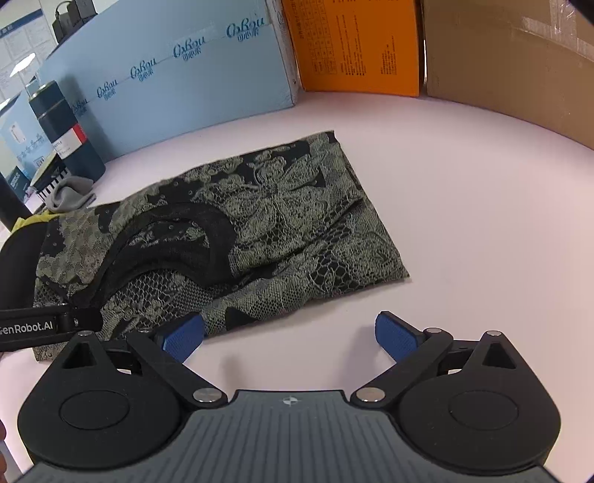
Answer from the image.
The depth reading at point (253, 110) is 396mm.
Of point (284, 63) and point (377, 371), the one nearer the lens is point (377, 371).
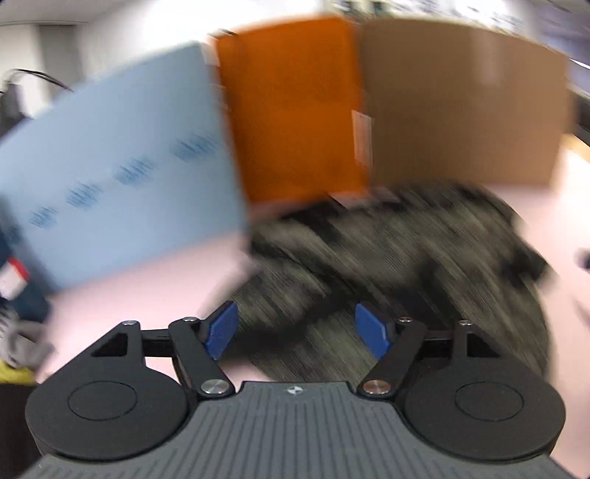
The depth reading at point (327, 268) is 265mm.
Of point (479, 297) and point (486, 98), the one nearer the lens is point (479, 297).
